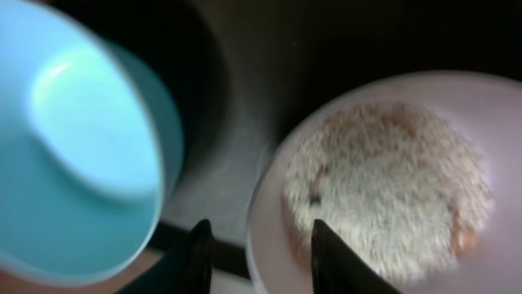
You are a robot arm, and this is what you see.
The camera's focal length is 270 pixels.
Operator: What's the offset between my fingertips and the white bowl seen at (475, 99), per axis of my own frame, in mm?
Robot: To get to the white bowl seen at (475, 99): 90 mm right, 44 mm up and 36 mm forward.
